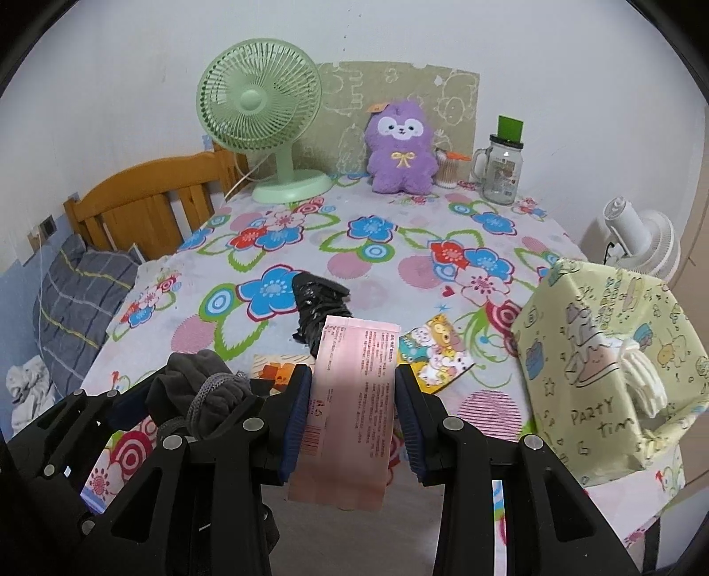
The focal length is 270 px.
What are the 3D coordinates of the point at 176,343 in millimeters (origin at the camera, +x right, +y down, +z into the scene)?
(-187, 42, 245)

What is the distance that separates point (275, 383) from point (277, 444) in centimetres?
12.1

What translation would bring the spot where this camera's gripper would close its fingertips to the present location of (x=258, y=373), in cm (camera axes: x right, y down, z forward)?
(-7.2, 1.6, 6.3)

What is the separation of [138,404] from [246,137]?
423mm

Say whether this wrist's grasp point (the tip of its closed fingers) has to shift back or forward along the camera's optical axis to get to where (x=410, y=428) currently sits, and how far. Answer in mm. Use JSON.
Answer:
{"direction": "back", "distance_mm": 45}

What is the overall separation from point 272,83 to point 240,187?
1.121ft

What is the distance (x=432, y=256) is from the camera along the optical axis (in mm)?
333

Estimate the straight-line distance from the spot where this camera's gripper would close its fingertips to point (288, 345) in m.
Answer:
0.127

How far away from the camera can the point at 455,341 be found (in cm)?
20.1

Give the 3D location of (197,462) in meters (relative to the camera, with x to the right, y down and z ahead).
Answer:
(-0.046, 0.047, 0.062)

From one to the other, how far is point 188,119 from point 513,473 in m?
0.842

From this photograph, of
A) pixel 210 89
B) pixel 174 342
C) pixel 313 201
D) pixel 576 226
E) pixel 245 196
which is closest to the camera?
pixel 174 342

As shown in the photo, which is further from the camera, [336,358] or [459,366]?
[459,366]

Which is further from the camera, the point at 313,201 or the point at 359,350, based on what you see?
the point at 313,201

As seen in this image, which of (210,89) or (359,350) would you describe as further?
(210,89)

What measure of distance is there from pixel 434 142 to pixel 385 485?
0.651 metres

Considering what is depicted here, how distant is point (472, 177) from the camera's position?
0.568 metres

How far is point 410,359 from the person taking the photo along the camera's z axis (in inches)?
7.25

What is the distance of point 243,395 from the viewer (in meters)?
0.123

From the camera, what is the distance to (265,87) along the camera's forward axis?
300 millimetres

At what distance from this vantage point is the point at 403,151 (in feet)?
1.476

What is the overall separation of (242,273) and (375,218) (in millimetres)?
219

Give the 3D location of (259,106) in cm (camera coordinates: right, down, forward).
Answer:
(-14.2, -30.3, 32.1)

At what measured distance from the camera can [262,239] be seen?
0.387 meters

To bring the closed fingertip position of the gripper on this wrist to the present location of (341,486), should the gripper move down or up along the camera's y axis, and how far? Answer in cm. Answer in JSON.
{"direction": "down", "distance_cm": 3.8}

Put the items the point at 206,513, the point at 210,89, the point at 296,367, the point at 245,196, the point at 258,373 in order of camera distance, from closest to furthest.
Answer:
the point at 206,513 < the point at 296,367 < the point at 258,373 < the point at 210,89 < the point at 245,196

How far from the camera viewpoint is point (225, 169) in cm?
56.8
